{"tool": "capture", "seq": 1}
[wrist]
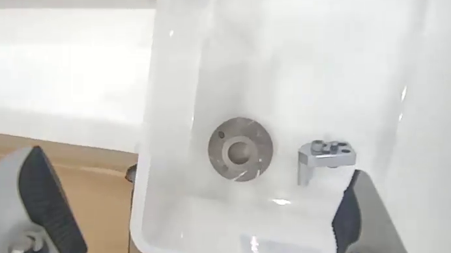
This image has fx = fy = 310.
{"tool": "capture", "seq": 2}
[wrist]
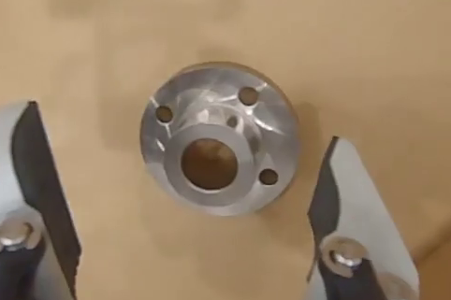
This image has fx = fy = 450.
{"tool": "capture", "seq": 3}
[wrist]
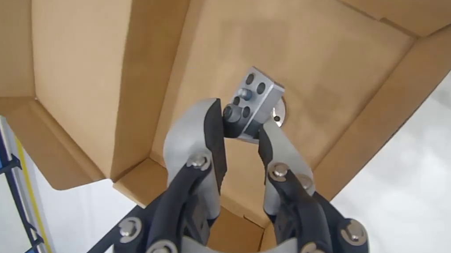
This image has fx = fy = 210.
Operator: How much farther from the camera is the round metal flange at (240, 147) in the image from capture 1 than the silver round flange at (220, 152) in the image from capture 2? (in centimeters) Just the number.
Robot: 11.5
